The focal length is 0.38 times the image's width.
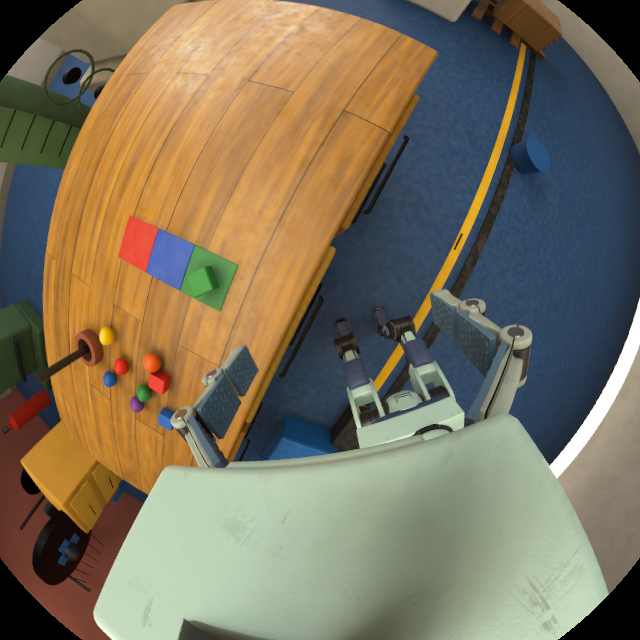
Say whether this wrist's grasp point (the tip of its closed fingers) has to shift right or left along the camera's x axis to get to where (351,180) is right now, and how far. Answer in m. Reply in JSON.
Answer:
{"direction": "right", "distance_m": 0.060}

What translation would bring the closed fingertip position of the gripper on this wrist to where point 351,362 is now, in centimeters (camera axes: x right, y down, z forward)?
(10.7, 15.2, 73.7)

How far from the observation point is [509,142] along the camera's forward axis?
107.7cm

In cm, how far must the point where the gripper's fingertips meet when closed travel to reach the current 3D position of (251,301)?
44.6

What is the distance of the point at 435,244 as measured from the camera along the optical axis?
4.423 ft

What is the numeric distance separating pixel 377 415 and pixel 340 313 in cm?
83.3

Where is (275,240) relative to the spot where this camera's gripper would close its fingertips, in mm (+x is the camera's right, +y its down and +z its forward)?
(-117, -195, 361)

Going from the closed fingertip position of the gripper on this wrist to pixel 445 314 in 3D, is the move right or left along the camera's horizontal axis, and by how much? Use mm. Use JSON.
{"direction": "right", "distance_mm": 63}

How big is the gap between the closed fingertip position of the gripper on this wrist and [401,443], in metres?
0.12

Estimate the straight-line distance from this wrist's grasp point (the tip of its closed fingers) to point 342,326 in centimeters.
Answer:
128.5

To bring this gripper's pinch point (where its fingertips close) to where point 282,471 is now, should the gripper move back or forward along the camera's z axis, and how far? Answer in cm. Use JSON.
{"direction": "back", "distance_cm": 12.5}

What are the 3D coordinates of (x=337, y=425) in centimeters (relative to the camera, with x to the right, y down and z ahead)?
(12.9, 77.9, 165.6)

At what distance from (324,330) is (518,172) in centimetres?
196.2

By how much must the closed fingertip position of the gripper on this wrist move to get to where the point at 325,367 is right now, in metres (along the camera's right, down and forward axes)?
(0.023, 0.307, 1.417)

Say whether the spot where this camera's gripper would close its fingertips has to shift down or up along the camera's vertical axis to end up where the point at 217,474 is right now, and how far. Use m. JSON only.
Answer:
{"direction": "down", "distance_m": 0.027}

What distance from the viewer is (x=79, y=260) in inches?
20.36

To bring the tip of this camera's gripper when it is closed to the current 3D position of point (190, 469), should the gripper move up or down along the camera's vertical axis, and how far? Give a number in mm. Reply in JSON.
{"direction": "down", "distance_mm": 30}

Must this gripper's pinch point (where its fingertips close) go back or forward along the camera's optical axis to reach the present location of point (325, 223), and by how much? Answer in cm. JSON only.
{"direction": "forward", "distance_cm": 35.1}

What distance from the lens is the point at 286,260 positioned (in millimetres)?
545

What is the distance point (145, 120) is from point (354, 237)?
1192 millimetres
